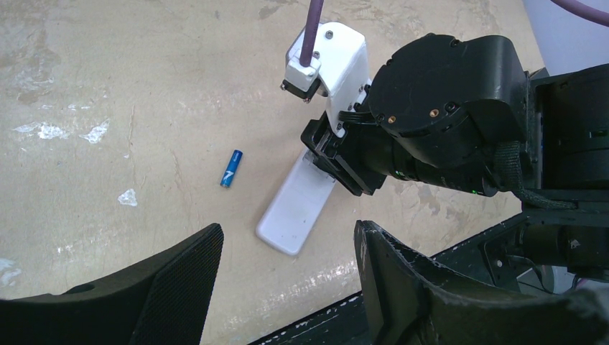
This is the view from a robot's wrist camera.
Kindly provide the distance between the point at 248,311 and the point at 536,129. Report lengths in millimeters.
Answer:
That's roughly 301 mm.
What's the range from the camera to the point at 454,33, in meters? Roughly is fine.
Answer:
The camera is 0.53 m from the point at 454,33.
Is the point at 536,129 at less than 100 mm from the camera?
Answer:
No
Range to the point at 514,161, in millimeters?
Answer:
157 mm, roughly.
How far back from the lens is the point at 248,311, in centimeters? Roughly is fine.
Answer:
About 33 cm.
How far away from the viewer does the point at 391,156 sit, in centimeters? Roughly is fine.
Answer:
It's roughly 24 cm from the lens.
